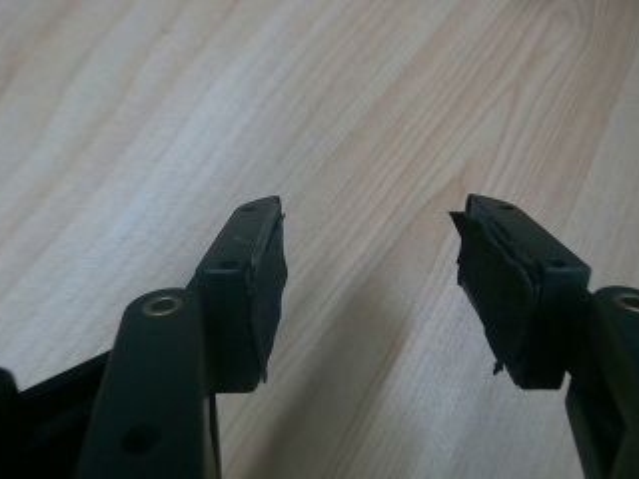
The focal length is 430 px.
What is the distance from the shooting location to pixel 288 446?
0.106 m

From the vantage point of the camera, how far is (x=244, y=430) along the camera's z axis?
10.7 centimetres

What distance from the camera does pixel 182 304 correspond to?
0.244 ft

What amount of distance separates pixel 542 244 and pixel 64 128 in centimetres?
13.3

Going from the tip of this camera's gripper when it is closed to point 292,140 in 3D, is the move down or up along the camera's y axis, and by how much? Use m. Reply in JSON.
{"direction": "up", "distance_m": 0.038}

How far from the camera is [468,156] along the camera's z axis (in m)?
0.147

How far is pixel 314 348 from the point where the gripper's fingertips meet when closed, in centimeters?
2.9

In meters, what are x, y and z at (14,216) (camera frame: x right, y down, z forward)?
(-0.081, -0.006, 0.120)

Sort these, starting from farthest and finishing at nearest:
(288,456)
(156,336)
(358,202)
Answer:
(358,202), (288,456), (156,336)

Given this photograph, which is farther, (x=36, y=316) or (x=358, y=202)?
(x=358, y=202)

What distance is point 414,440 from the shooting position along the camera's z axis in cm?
11.0

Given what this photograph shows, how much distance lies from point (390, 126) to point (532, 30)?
0.087 metres

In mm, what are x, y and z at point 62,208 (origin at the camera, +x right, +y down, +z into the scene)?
(-70, -9, 122)

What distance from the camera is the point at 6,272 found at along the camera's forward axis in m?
0.114

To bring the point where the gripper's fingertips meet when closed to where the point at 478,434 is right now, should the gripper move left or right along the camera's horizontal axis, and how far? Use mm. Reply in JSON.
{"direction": "right", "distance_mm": 25}

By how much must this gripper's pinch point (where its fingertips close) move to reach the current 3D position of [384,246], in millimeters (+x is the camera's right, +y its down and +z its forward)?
(3, -4, 18)

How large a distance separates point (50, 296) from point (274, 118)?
0.082m

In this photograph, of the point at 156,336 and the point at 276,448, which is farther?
the point at 276,448

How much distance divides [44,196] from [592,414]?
0.137 metres

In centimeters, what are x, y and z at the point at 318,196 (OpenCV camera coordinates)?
(0.0, -1.3, 13.3)

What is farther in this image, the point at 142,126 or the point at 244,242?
the point at 142,126

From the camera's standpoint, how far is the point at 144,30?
0.490 ft

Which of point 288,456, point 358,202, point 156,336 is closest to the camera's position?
point 156,336

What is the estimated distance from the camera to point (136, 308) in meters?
0.074

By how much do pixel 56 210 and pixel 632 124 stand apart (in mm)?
204

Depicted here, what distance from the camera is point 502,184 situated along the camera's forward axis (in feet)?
0.473

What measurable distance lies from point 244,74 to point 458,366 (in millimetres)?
115
